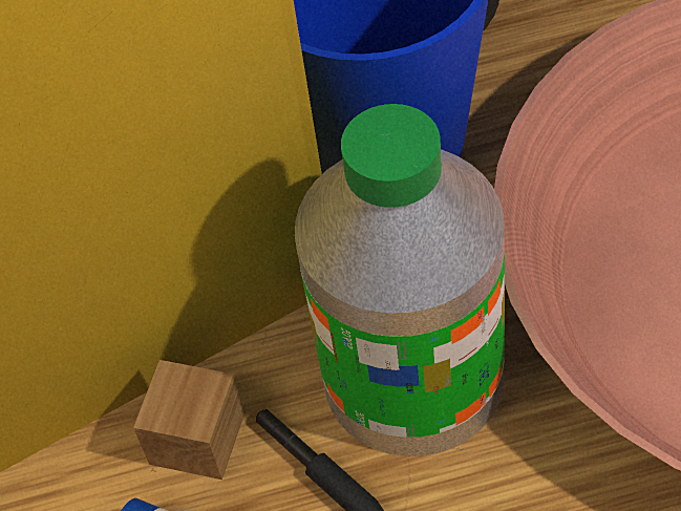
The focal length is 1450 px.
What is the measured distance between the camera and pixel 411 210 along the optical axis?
44.2 cm

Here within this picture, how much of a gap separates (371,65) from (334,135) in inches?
2.08

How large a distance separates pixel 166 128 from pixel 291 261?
0.345 feet

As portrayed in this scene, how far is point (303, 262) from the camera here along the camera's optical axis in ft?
1.526

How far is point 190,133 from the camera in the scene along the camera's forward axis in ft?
1.527

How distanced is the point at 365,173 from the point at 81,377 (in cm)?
15.6

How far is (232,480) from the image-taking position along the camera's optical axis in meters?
0.532

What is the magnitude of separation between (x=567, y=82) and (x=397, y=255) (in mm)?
163

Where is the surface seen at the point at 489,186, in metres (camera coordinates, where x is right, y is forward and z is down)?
(0.049, 0.474, -0.023)

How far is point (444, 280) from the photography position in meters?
0.451

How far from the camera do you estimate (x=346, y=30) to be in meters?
0.598

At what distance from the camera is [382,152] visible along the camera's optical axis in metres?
0.434

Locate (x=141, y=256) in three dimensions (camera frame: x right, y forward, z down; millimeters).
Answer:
(-68, 496, 0)

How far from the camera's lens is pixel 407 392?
492 mm

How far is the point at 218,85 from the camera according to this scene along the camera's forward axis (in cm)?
45.7

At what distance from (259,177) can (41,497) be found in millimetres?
147

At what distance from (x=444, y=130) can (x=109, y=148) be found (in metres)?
0.156

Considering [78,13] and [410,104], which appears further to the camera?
[410,104]

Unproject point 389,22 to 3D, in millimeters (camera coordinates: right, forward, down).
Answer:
(20, 597, -96)
